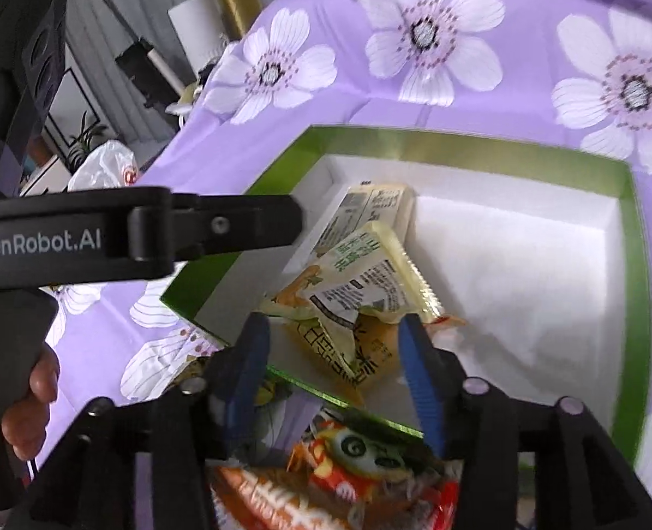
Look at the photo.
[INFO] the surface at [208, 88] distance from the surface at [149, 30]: 111.9 cm
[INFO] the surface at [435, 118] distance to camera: 36.4 cm
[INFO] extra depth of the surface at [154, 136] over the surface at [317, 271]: 155.9 cm
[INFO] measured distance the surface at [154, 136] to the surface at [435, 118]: 191.7 cm
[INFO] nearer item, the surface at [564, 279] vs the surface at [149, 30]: The surface at [564, 279]
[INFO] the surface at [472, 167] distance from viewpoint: 23.3 cm
